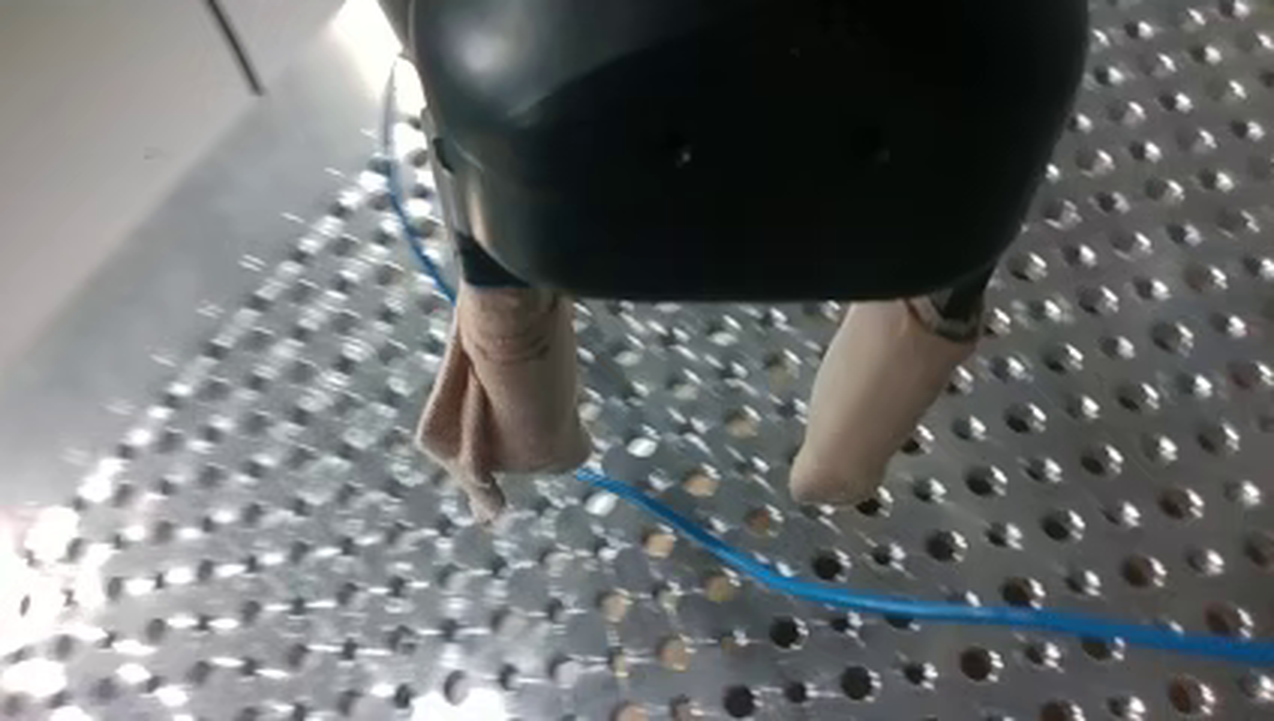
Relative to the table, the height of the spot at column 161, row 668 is 0 mm.
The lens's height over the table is 233 mm.
